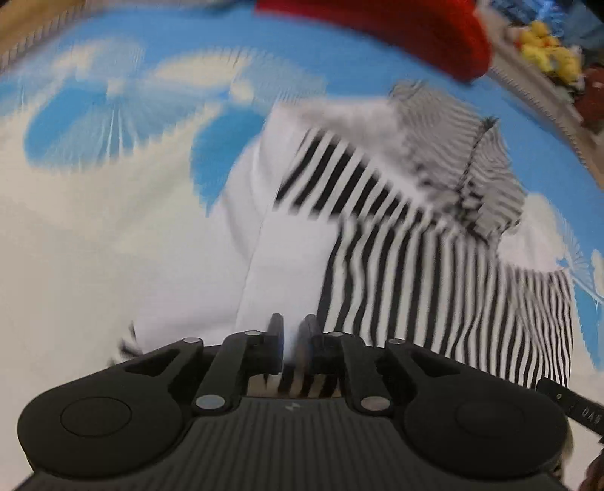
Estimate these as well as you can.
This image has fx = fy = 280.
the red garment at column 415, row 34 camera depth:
44 cm
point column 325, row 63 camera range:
38 cm
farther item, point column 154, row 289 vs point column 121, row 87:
Point column 121, row 87
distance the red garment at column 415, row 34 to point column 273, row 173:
54 cm
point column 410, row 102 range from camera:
29 cm
